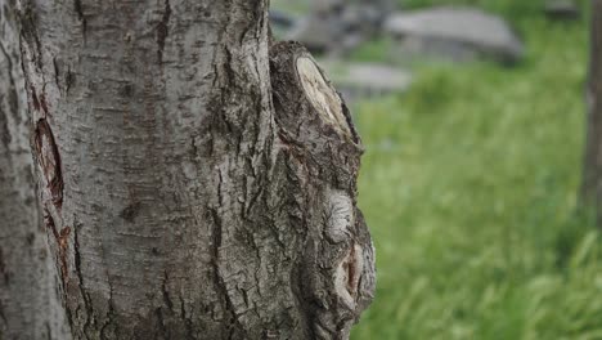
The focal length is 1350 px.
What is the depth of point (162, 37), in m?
1.448
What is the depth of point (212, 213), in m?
1.565
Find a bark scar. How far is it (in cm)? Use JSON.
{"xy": [49, 161], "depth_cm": 157.8}
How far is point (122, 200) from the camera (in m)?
1.529
